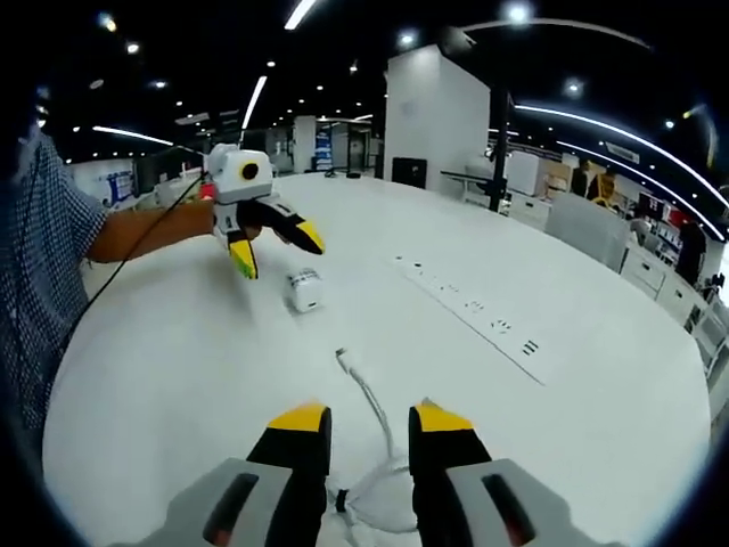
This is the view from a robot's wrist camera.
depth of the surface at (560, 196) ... 860 mm.
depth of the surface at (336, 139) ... 5628 mm.
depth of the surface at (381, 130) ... 3023 mm.
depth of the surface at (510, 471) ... 43 mm.
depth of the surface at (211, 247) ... 403 mm.
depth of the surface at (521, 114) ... 3341 mm.
